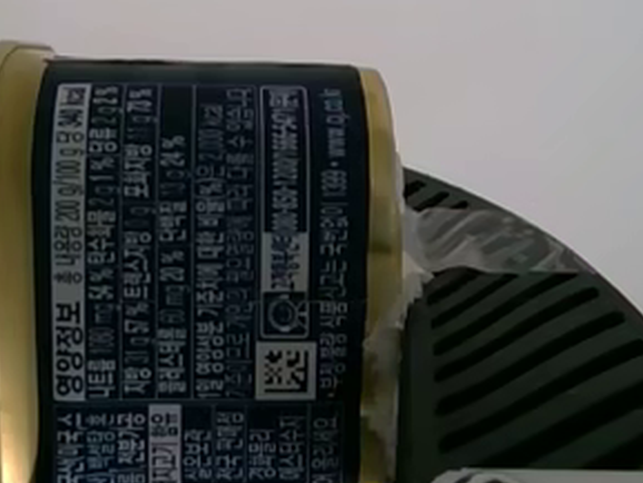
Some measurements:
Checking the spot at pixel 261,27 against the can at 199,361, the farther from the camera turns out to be the spot at pixel 261,27.
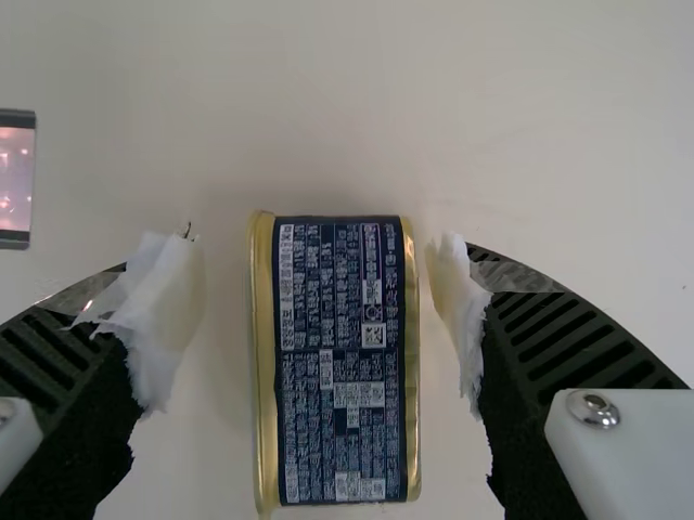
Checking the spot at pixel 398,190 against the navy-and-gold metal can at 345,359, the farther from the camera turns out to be the spot at pixel 398,190.
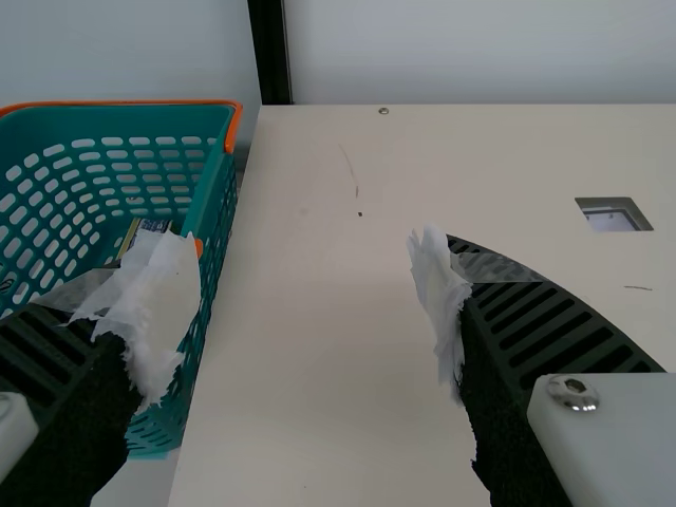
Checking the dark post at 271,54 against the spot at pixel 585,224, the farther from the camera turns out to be the dark post at 271,54.
